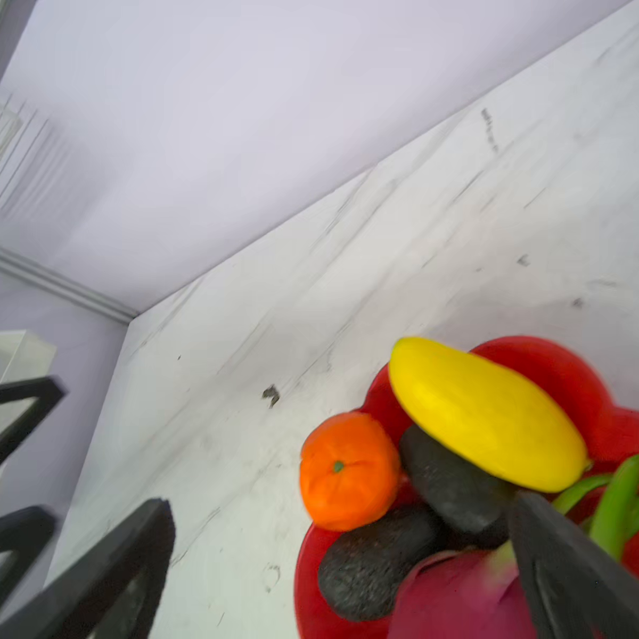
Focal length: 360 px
Does the yellow oblong fruit lie left or right of the jaws?
A. left B. right
Answer:
B
